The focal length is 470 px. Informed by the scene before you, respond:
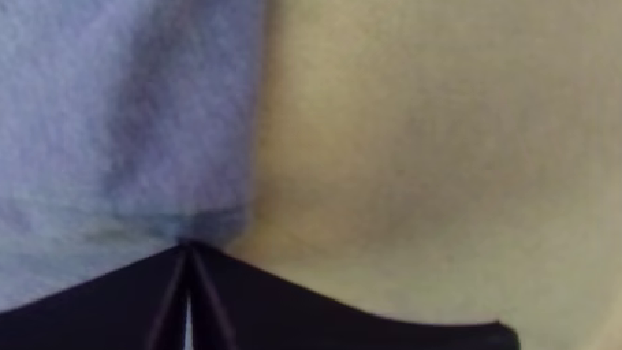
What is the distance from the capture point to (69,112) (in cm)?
9.4

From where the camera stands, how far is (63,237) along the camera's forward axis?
104 mm

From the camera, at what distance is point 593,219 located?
0.419 feet

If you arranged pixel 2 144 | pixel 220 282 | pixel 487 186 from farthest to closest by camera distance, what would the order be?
1. pixel 487 186
2. pixel 2 144
3. pixel 220 282

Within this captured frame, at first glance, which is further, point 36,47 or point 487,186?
point 487,186

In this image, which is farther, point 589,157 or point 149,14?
point 589,157

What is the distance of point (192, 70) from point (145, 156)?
22 millimetres

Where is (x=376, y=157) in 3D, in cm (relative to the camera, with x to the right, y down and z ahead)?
(1.6, -0.4, 11.0)

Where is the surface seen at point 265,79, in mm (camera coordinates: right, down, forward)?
(-10, -21, 100)

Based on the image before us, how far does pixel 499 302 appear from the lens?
13.4 cm

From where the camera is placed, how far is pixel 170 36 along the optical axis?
0.291 ft

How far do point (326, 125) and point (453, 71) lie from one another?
3.3 cm

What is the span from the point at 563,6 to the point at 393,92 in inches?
2.08

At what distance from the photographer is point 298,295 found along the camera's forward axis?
6.8cm

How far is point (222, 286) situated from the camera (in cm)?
7.1

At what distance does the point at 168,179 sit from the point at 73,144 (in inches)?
0.93

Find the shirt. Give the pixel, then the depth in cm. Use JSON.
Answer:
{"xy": [14, 64], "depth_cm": 9.0}

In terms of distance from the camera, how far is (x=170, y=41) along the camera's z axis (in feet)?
0.29
